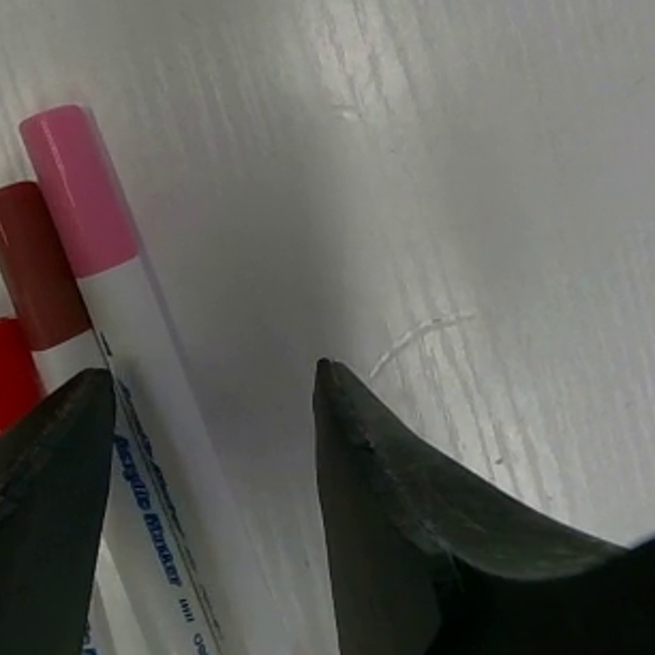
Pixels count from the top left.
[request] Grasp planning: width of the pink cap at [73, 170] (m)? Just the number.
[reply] 0.013
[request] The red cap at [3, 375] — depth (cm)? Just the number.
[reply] 15.4
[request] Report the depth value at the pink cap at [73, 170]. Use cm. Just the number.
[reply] 15.0
